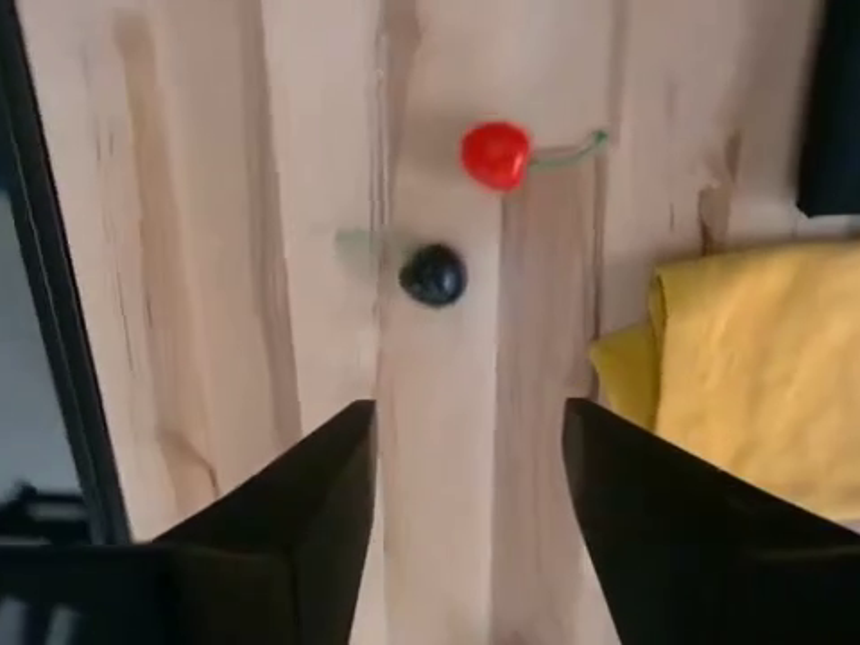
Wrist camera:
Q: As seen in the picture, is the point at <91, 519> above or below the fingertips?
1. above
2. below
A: 2.
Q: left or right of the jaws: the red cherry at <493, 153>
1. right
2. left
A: 1.
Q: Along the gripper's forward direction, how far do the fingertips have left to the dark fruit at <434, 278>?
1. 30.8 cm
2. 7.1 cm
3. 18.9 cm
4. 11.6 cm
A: 4.
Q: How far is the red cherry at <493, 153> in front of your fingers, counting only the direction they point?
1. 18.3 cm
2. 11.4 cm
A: 2.
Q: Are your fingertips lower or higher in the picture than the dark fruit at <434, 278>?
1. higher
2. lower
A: 2.
